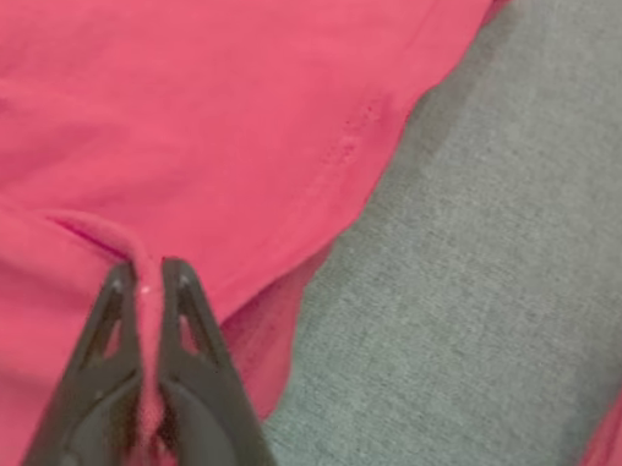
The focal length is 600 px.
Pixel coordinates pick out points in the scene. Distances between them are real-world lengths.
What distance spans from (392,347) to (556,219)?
0.237 feet

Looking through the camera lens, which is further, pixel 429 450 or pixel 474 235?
pixel 474 235

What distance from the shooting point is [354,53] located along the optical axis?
20.1cm

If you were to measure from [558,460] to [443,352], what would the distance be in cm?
4.1

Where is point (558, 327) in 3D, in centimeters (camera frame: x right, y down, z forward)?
(7.0, 2.7, 20.0)

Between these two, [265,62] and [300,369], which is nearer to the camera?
[300,369]

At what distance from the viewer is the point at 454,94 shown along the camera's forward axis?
22.0cm

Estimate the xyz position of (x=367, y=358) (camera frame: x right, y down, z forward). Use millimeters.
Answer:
(15, 35, 176)

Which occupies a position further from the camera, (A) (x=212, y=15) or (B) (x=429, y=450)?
(A) (x=212, y=15)

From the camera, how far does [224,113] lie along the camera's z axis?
18.1cm

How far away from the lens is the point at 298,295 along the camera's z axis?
16.8cm

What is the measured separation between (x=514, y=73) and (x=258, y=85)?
3.77 inches

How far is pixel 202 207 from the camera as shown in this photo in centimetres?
16.7

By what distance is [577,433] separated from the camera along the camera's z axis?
0.626 ft

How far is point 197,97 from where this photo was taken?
18.0 cm

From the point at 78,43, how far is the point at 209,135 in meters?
0.050

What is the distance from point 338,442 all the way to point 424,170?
88 millimetres

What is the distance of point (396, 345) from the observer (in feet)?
0.592

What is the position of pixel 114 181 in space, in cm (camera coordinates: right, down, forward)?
(-5.3, -1.4, 16.0)

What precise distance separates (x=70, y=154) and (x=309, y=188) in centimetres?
6.8

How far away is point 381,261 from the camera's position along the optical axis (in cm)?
18.7
